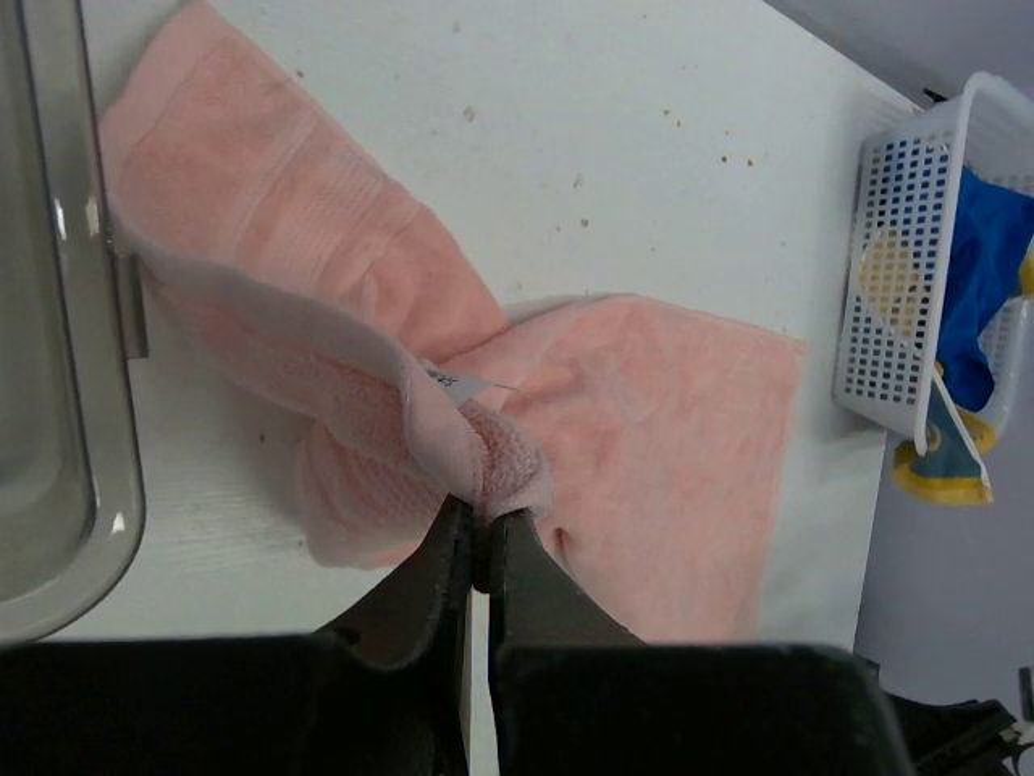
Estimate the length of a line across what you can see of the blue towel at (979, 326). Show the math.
Real size ≈ 24.8 cm
Endpoints: (967, 408), (1000, 186)
Size in pixels = √((1000 − 967)² + (408 − 186)²) = 224 px
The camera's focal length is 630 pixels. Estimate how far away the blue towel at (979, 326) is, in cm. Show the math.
Depth = focal length × real size ÷ size in pixels = 630 × 24.8 ÷ 224 = 69.8 cm
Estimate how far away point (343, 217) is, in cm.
33.0
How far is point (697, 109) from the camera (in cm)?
48.2
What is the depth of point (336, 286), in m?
0.332
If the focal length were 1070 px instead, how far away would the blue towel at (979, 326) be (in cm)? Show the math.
Depth = focal length × real size ÷ size in pixels = 1070 × 24.8 ÷ 224 = 118.5 cm
